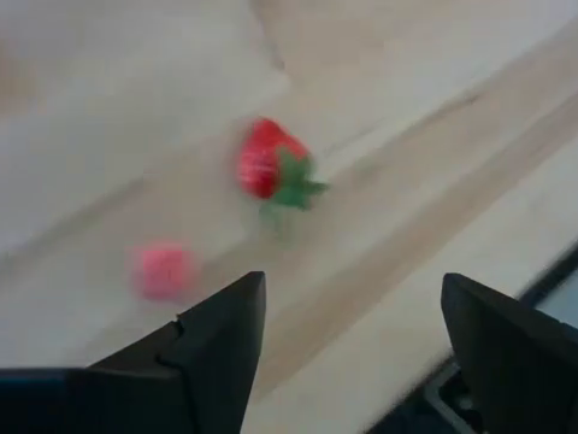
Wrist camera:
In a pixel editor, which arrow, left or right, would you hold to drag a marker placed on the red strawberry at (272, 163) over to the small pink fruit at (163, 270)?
left
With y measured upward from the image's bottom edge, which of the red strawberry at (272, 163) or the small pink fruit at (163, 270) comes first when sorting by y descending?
the red strawberry
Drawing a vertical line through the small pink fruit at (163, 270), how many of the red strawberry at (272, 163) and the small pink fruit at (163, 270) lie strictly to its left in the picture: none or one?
none
